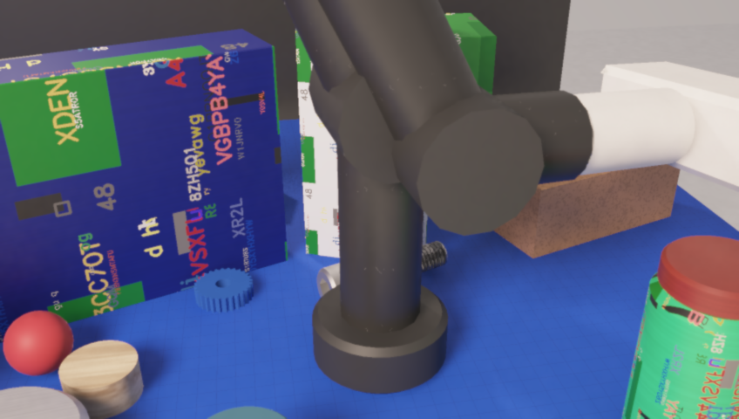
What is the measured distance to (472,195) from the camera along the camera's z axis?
347 mm

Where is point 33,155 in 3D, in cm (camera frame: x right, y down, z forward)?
(-20.8, -3.3, 44.3)

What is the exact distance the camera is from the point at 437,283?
54.5 centimetres

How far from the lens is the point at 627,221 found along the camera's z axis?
61.2 cm

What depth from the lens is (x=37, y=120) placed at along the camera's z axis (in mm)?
437

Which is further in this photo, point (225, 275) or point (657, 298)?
point (225, 275)

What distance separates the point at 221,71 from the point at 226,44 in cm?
2.5

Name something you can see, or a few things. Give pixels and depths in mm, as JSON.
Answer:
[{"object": "ball", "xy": [37, 343], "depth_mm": 430}, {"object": "cylinder", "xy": [103, 377], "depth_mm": 415}, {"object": "gear", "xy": [224, 290], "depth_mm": 516}]

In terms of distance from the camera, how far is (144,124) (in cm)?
47.1

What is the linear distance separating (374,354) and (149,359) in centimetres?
15.4

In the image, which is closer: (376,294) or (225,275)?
(376,294)

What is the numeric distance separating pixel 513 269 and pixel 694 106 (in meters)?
0.198

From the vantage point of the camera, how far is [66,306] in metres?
0.494

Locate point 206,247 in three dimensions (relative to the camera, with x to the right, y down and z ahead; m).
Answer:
(-0.121, 0.028, 0.531)

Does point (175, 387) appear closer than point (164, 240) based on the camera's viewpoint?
Yes

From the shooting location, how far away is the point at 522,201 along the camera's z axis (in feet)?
1.170

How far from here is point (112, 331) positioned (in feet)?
1.615

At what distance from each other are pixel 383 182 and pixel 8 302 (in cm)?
27.4
